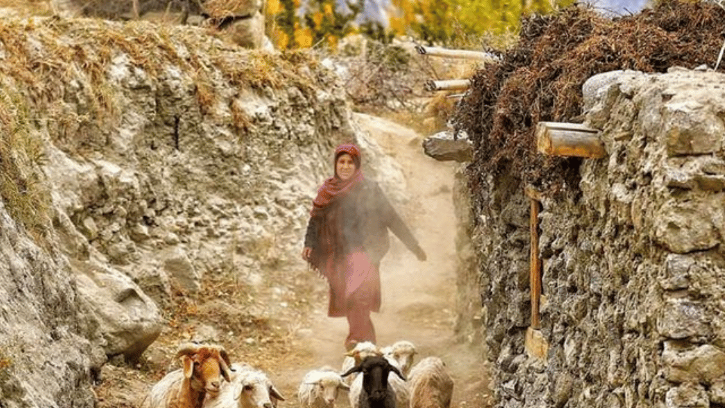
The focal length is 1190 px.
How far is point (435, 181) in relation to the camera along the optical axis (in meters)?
19.8

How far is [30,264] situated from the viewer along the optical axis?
832 centimetres

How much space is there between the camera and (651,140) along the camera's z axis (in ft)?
18.9

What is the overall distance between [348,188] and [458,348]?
2.16m

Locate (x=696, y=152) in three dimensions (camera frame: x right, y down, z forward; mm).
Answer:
(1536, -236, 5494)

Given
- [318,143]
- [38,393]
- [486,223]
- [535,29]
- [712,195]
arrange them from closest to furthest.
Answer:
[712,195]
[38,393]
[535,29]
[486,223]
[318,143]

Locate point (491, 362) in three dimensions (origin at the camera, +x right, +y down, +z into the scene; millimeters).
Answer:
(1217, 1503, 11304)

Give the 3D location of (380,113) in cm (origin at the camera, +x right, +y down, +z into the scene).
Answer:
(35, -174, 2300)

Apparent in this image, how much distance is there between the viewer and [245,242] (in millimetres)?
15292

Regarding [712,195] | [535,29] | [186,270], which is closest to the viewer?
[712,195]

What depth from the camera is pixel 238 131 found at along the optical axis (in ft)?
51.6

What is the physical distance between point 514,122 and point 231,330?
19.4 feet

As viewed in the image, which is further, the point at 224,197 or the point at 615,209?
the point at 224,197

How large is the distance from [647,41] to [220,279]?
8418mm

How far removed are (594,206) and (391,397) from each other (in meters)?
3.60

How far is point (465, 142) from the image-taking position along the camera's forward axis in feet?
36.4

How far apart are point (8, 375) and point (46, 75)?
7.35 m

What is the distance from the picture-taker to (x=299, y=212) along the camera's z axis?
16129 mm

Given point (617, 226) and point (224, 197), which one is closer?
point (617, 226)

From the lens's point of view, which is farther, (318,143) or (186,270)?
(318,143)

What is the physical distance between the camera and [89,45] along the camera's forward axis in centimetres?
1440

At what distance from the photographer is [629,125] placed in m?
6.05

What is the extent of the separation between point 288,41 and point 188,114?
14.2m
